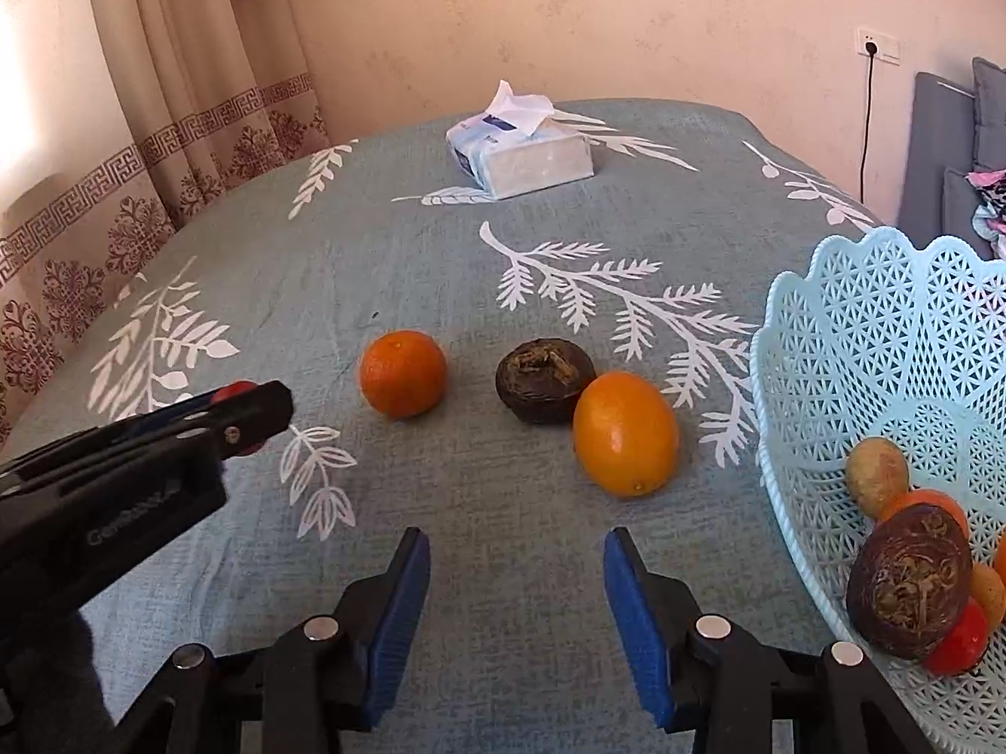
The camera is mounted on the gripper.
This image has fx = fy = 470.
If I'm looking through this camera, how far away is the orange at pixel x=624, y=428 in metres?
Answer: 0.147 m.
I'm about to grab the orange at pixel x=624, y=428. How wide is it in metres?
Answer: 0.036 m or so.
